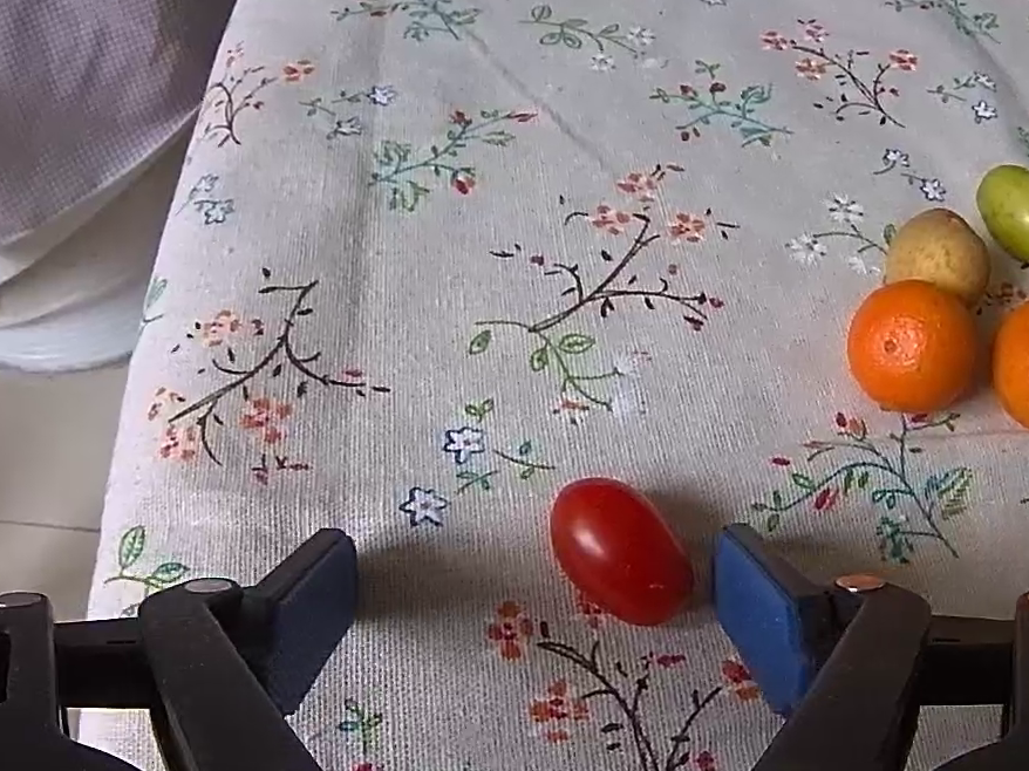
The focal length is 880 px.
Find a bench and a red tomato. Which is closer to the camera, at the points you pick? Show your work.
Bench: pixel (538, 87), depth ≈ 26.1 cm
Red tomato: pixel (620, 551), depth ≈ 15.1 cm
Depths: 15.1 < 26.1
Closer: red tomato
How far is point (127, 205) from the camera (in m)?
0.520
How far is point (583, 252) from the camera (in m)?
0.219
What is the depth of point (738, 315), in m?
0.207
